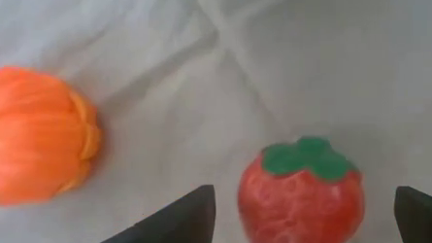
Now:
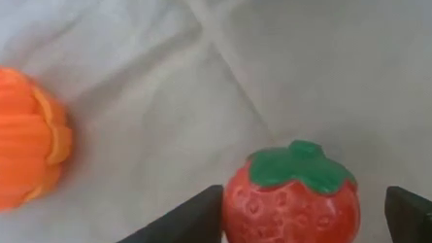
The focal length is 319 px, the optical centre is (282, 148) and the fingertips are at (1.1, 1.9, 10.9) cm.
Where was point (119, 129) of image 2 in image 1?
[144, 127]
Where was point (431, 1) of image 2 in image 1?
out of view
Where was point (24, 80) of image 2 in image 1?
[61, 83]
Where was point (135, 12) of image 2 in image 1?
[159, 21]
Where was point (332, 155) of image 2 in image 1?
[338, 149]
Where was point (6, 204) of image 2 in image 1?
[43, 194]
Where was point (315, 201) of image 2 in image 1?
[322, 188]
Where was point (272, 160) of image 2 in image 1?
[282, 153]
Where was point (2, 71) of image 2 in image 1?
[43, 76]
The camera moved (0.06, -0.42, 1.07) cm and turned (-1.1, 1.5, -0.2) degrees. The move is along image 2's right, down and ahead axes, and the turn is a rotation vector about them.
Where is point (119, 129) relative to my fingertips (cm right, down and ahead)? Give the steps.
Match in image 1: (144, 127)
Lens distortion: small
Corrected for the turn = (144, 127) rotated by (1.1, -1.5, 0.2) degrees = (134, 120)
Disparity in x = 134 - 119 = 15 px
Pixels from centre = 134 - 282 = -148 px
Depth = (focal length × move right - pixels from centre × move ahead) / disparity = (319 × 0.06 - (-148) × 1.07) / 15 = (19.14 - (-158.36)) / 15 = 177.5 / 15 = 11.8 cm
Right of the camera = (x - centre x) × depth / focal length = (119 - 282) × 11.8 / 319 = -6.0 cm
Down from the camera = (y - centre y) × depth / focal length = (129 - 148) × 11.8 / 319 = -0.7 cm
Offset = (right, down, depth) - fingertips = (-6.0, -0.7, 11.8) - (1.1, 1.9, 10.9) = (-7.1, -2.6, 0.9) cm
Between the fingers? no
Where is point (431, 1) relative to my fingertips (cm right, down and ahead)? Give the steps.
Match in image 1: out of view, so can't triangulate
Estimated depth ≈ 11.6 cm
Right of the camera = (x - centre x) × depth / focal length = (431 - 282) × 11.6 / 319 = 5.4 cm
Down from the camera = (y - centre y) × depth / focal length = (1 - 148) × 11.6 / 319 = -5.3 cm
Offset = (right, down, depth) - fingertips = (5.4, -5.3, 11.6) - (1.1, 1.9, 10.9) = (4.3, -7.2, 0.7) cm
Between the fingers? no
